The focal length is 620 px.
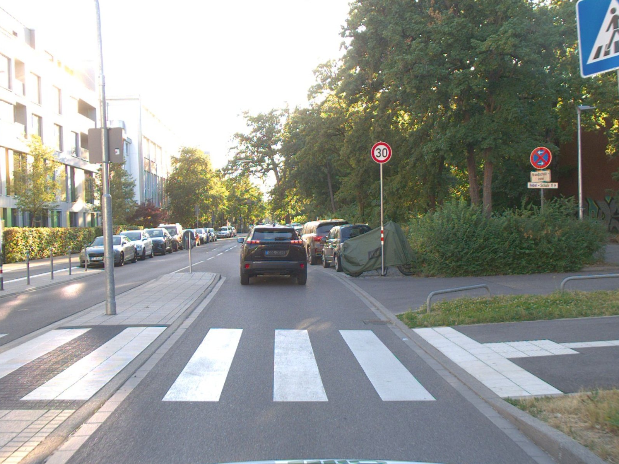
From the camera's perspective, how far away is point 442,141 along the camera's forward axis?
18.2 m

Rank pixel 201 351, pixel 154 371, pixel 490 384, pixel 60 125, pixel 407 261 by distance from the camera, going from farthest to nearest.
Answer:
pixel 60 125 > pixel 407 261 > pixel 201 351 > pixel 154 371 > pixel 490 384

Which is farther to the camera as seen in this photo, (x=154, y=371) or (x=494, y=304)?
(x=494, y=304)

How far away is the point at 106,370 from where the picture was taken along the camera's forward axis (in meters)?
6.77

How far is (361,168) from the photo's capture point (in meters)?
33.0

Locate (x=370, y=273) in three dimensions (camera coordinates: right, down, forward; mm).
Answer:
(1847, 1222, 19079)

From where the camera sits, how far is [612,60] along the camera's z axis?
4770mm

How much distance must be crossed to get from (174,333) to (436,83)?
35.6ft

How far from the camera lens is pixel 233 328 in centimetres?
960

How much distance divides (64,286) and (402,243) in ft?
33.9

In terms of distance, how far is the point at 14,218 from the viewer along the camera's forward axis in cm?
4218

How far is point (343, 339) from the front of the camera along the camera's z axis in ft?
29.1

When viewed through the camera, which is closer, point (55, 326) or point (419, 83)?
point (55, 326)

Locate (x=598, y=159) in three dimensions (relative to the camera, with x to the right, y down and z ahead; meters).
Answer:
(20.23, -4.82, 43.91)

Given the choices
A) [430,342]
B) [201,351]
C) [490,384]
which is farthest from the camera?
[430,342]

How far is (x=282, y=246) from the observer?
15.8 m

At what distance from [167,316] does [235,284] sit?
6.03 m

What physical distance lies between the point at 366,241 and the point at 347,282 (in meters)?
1.59

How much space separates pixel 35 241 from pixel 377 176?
18.9 m

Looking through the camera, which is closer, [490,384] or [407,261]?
[490,384]

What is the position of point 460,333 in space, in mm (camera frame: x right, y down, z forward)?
(2192, 1400, 9107)

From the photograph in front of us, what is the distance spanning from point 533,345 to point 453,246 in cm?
945

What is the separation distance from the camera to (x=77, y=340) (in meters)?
8.53
